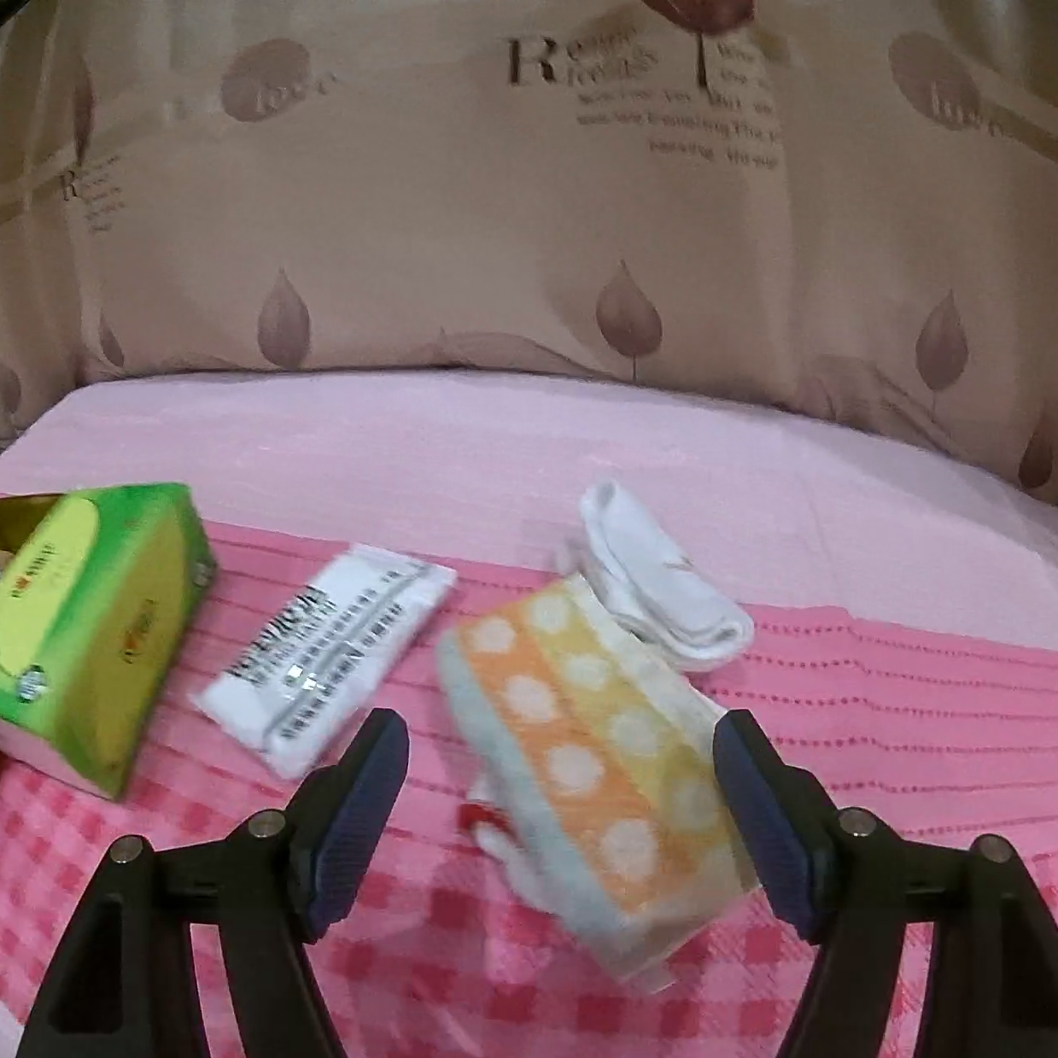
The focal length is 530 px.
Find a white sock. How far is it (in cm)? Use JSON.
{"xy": [666, 581], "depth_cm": 18.3}
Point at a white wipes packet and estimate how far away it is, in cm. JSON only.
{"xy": [333, 650], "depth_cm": 19.4}
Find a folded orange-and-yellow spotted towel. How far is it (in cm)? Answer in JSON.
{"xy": [606, 769], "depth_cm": 13.4}
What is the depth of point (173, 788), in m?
0.156
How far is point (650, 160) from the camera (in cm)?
24.7
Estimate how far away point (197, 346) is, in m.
0.389
